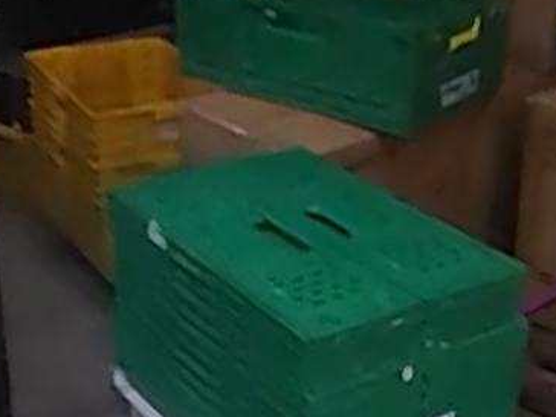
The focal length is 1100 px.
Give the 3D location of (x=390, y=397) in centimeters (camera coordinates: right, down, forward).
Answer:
(15.6, 26.4, 153.0)

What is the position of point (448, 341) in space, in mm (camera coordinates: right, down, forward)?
(241, 188, 1557)

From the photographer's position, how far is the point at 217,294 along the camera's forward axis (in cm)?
164.2

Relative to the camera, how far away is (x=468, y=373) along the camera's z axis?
160.0cm

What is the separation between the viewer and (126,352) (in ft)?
6.424

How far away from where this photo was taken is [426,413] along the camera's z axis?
5.201ft

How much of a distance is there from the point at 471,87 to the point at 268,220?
2.024ft

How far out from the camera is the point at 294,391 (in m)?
1.483

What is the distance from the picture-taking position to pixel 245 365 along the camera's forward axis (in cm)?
160.1

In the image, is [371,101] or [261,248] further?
[371,101]

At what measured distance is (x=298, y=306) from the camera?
1531 mm

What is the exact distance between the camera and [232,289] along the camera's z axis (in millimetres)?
1604

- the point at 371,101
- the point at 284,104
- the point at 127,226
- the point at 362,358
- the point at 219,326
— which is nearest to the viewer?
the point at 362,358

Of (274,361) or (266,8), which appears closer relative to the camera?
(274,361)

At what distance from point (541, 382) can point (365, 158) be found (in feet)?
1.949

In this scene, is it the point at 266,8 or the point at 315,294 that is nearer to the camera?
the point at 315,294

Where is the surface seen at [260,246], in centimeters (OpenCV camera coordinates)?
(-2.8, 6.2, 178.0)

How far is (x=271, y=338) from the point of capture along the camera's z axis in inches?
59.85

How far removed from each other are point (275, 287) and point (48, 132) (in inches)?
59.30

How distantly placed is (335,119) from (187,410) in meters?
0.789

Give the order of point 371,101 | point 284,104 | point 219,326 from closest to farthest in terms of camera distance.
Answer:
point 219,326, point 371,101, point 284,104

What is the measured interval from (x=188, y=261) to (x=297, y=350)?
1.004ft

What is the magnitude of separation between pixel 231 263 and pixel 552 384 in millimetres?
895
